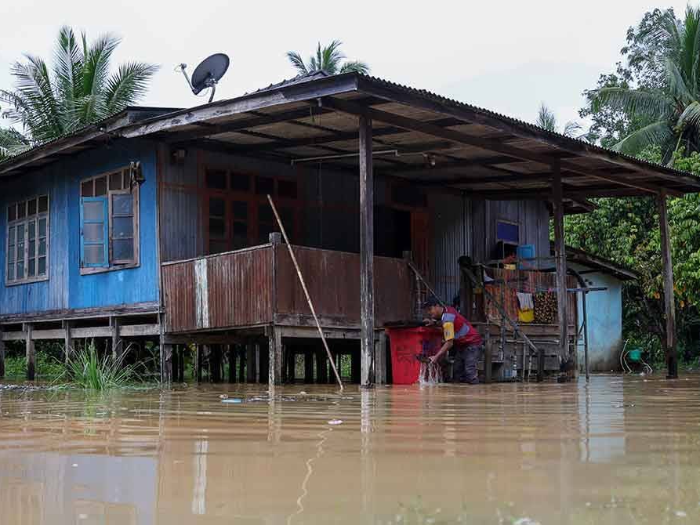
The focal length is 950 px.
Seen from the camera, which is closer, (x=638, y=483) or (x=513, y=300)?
(x=638, y=483)

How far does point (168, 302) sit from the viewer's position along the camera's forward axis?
43.2 feet

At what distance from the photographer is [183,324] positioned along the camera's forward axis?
13.0m

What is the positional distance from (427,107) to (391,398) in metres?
4.00

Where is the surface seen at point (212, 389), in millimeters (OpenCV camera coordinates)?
(-1593, 1470, 10988)

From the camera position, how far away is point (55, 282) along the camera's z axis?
50.9 feet

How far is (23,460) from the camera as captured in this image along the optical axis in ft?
12.0

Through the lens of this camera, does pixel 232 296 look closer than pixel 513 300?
Yes

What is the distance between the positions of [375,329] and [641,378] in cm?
626

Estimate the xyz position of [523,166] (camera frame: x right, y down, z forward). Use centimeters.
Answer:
(271, -150, 1489)

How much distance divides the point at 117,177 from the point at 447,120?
525 centimetres

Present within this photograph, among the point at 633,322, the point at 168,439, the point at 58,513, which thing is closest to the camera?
the point at 58,513

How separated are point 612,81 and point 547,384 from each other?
23.4 meters

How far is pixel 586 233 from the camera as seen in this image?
26.5 metres

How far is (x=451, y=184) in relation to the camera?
1632 cm

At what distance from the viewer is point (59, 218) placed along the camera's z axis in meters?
15.5

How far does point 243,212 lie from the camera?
45.9 feet

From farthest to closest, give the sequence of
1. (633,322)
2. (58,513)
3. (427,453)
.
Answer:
(633,322)
(427,453)
(58,513)

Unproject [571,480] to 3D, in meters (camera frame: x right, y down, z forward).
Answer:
(0.68, 0.67, 2.93)

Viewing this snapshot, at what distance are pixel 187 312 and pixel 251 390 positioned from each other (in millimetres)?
2848

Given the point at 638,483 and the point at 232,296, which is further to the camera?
the point at 232,296

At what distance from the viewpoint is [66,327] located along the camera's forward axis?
1524cm

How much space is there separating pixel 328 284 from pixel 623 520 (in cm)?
1006
